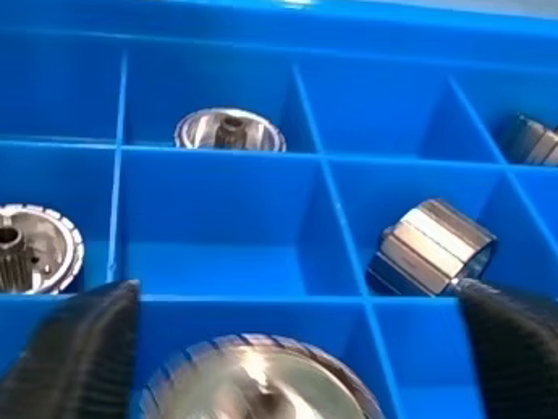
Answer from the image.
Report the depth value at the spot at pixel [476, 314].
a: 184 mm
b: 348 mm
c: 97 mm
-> c
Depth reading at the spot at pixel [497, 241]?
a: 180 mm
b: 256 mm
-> a
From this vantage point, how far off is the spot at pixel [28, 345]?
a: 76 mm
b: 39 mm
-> a
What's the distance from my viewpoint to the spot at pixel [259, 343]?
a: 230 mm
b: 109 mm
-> b
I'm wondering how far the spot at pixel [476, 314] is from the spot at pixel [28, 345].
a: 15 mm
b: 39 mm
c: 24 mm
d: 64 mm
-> d
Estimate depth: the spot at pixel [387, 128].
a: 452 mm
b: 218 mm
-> b
